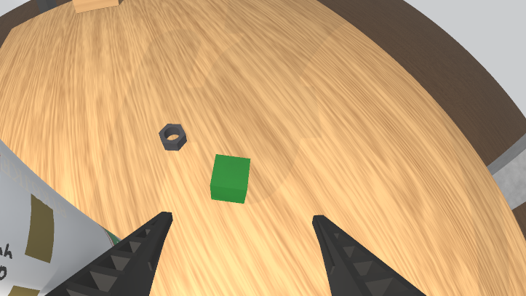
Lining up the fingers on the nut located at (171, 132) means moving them 0.059 metres to the left and 0.013 metres up.
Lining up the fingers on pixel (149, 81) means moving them 0.097 metres to the left and 0.052 metres up.
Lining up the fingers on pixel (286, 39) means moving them 0.054 metres to the right and 0.099 metres up.
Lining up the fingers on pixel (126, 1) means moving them 0.216 metres to the left and 0.198 metres up.
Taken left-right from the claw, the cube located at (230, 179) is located 0.008 metres to the left.
